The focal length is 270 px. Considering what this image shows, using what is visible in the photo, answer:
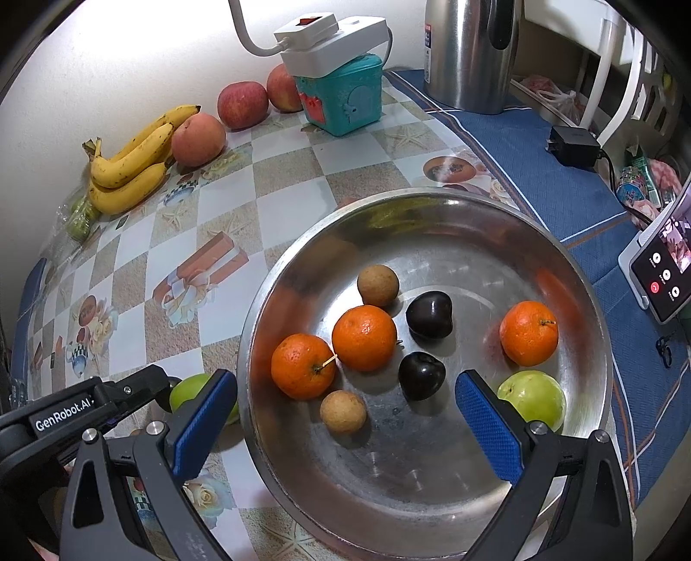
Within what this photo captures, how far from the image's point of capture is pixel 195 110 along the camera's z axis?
25.9cm

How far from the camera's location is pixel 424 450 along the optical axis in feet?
0.438

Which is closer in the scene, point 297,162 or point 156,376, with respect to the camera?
point 156,376

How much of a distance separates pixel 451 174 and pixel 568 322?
0.531 ft

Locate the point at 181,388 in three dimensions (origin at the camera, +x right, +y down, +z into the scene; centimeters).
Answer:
(-10.2, 5.7, 13.5)

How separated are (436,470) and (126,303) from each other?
12.06 inches

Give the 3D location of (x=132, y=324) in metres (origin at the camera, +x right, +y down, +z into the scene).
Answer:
(-0.204, 0.027, 0.194)

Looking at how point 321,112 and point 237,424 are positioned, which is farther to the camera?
point 321,112

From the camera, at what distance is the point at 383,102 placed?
28.0 cm

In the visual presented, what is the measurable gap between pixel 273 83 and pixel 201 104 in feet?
0.449

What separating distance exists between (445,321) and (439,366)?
0.026 meters

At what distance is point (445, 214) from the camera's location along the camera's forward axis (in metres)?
0.170

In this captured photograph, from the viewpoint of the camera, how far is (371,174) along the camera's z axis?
220 mm

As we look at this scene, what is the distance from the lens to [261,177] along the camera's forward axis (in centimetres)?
23.7

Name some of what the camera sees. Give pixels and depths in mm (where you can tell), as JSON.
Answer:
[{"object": "green fruit", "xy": [533, 398], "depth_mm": 104}, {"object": "phone", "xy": [660, 269]}, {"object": "steel bowl", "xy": [432, 202], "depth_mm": 167}]

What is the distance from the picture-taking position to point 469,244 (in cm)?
17.5

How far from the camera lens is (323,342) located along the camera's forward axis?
0.144 meters

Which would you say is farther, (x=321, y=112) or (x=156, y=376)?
(x=321, y=112)
